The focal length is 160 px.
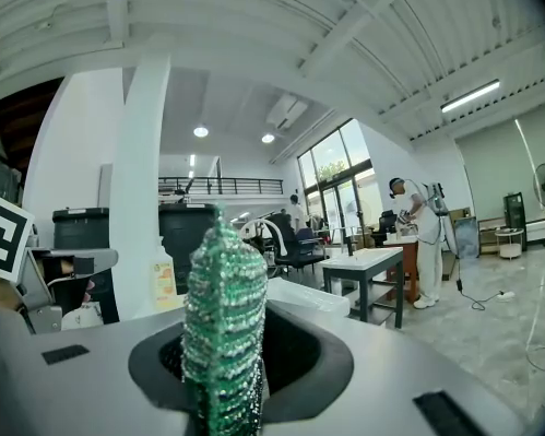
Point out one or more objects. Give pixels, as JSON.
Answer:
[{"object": "green scrubber", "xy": [223, 295]}]

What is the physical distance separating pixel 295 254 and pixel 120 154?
63.78 inches

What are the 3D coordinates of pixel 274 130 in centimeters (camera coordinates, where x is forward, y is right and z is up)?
(590.9, 15.1, 330.9)

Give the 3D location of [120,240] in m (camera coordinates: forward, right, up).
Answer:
(0.562, -0.686, -0.104)

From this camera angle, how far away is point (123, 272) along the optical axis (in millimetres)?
545

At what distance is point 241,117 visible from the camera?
5010 millimetres

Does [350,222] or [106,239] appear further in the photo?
[350,222]

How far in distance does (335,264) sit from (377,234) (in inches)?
113.57

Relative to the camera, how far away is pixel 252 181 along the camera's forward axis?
6.645 meters

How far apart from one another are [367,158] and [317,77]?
11.093 feet

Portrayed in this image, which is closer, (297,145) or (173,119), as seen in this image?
(173,119)

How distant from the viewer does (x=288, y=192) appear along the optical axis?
692.4cm

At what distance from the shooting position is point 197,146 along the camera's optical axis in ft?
17.786

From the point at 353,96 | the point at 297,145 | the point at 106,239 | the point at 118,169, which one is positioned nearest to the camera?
the point at 118,169

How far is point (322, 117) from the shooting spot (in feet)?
15.425

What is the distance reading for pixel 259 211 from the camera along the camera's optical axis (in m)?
6.594

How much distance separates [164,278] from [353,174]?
532.9 centimetres

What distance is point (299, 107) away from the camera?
4.662m
